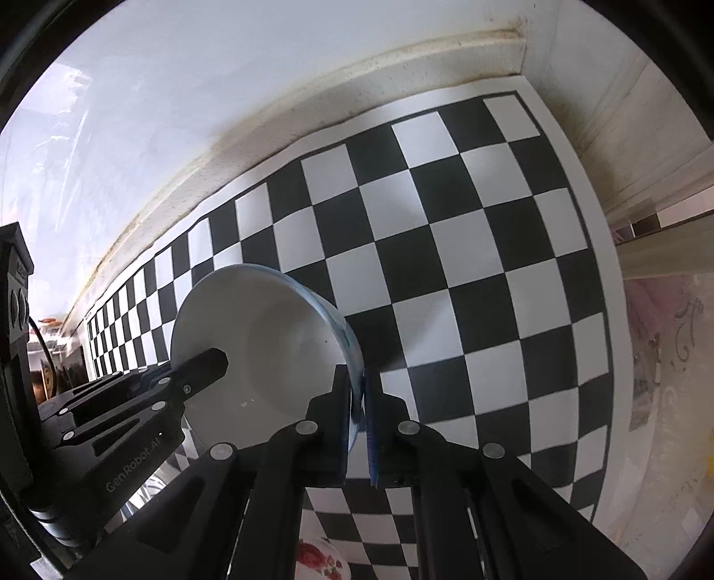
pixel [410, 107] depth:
16.5 cm
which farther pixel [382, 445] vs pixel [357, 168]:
Pixel [357, 168]
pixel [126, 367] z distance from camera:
31.3 cm
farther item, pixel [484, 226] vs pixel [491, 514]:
Pixel [484, 226]
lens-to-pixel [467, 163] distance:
15.8 cm
